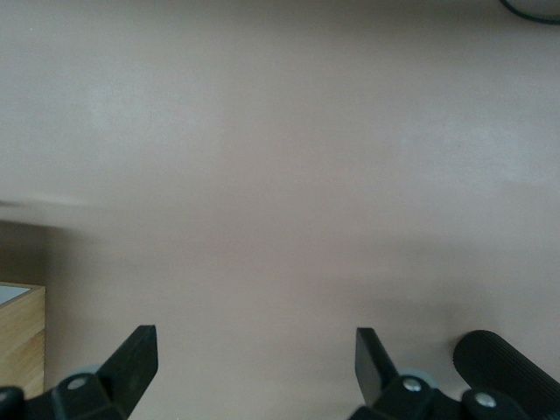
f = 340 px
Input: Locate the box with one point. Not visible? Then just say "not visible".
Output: (19, 336)
